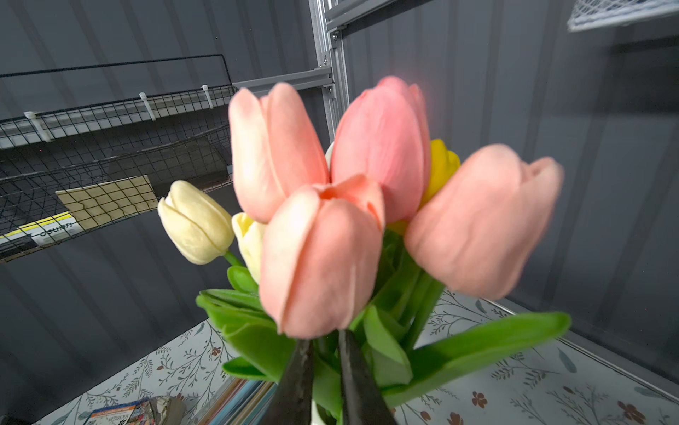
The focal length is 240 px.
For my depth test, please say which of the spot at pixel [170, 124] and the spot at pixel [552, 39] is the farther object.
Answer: spot at pixel [170, 124]
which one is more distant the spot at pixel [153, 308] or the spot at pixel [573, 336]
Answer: spot at pixel [153, 308]
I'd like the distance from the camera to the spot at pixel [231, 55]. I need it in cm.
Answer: 42.4
